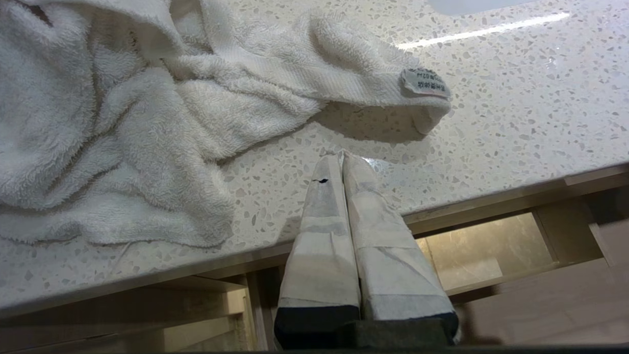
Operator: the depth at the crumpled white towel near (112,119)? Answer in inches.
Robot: 6in.
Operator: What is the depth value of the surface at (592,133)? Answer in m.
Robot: 0.20m.
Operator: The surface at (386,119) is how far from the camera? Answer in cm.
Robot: 20cm.
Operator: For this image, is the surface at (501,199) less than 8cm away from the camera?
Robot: No.
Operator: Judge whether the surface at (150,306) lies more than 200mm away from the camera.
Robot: Yes.
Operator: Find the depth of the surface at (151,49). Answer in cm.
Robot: 16cm.
